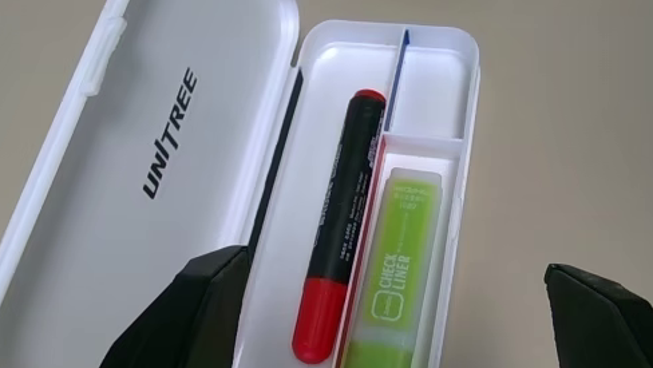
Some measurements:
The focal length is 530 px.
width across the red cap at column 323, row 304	1.7 centimetres
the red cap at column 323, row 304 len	3.5 centimetres
